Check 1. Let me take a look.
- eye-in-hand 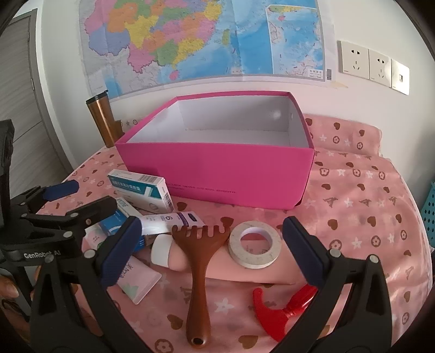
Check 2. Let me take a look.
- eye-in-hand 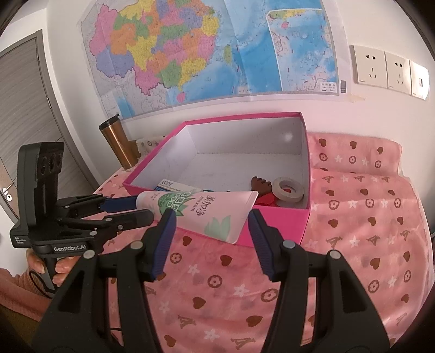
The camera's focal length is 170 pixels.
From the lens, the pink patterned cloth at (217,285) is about 192 millimeters away.
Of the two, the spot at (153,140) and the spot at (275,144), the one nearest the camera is the spot at (275,144).
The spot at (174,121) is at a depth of 510 millimeters.
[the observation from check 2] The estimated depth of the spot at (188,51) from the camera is 341 millimeters.
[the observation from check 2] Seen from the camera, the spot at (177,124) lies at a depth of 514 millimeters.
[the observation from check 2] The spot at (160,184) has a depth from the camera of 341 millimeters.
